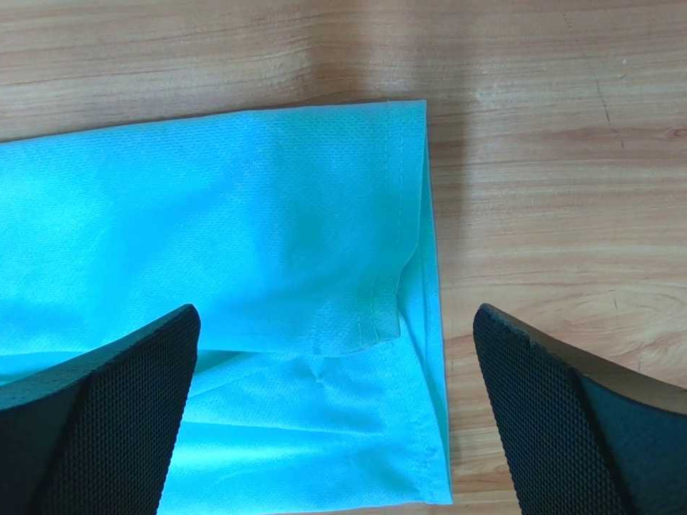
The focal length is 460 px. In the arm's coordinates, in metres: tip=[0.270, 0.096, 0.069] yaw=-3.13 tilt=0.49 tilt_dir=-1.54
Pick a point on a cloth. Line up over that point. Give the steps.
Cloth: at (249, 215)
Spot straight below the gripper: (341, 251)
Error right in the picture ≈ -0.038 m
Error up in the picture ≈ 0.015 m
Picture right, in the arm's axes = (cos(yaw), sin(yaw)) = (cos(-3.13), sin(-3.13)) = (-1.000, -0.012)
Picture up, in the arm's axes = (-sin(yaw), cos(yaw)) = (0.012, -1.000)
Move = error right · picture right + error up · picture up = -0.038 · (-1.000, -0.012) + 0.015 · (0.012, -1.000) = (0.038, -0.015) m
Target = tip + move = (0.270, 0.096) + (0.038, -0.015) = (0.308, 0.081) m
Distance to move = √(0.038² + (-0.015)²) = 0.041 m
Already lined up (within 0.02 m)? 0.041 ≥ 0.02, so no
